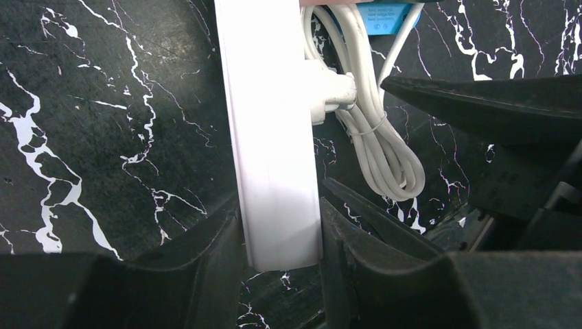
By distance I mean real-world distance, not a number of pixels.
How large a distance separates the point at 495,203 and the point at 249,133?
0.14 metres

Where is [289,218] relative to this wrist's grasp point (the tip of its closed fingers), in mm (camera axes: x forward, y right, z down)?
(-38, 4, 2)

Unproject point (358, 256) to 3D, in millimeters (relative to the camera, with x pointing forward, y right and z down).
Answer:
(75, 18, 22)

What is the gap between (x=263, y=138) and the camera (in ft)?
0.35

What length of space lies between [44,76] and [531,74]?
414 millimetres

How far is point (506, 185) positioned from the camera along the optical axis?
15.2 cm

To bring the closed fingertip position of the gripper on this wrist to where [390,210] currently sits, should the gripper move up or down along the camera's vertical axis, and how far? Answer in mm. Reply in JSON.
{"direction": "down", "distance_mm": 22}

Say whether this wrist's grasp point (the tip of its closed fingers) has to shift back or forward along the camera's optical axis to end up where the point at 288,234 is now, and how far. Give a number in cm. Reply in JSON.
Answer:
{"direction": "back", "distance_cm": 3.7}

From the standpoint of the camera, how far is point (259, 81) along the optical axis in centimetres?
10.6

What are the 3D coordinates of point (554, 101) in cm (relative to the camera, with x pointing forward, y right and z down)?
(11.3, 10.4, -2.5)

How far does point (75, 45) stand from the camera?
17.0 cm

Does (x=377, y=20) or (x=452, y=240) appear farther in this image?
(x=452, y=240)

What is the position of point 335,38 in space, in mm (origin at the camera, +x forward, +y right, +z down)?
(209, 36, -91)

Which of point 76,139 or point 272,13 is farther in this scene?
point 76,139

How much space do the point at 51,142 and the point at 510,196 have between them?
258 millimetres

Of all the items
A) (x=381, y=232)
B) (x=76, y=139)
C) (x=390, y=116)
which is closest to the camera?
(x=381, y=232)

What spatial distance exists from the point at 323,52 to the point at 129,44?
13.1 centimetres

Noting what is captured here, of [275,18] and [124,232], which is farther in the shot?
[124,232]

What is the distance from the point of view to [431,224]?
0.30m

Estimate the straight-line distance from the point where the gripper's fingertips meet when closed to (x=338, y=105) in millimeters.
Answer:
57

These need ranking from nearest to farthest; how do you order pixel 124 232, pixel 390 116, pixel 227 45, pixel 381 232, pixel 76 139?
pixel 227 45 < pixel 381 232 < pixel 76 139 < pixel 124 232 < pixel 390 116

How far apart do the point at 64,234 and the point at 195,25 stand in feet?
0.52

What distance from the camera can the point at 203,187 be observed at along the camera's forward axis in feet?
0.70

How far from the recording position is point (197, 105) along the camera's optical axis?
20.0cm

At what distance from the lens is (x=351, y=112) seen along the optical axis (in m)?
0.21

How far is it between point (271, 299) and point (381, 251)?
0.662 ft

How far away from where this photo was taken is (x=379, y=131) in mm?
216
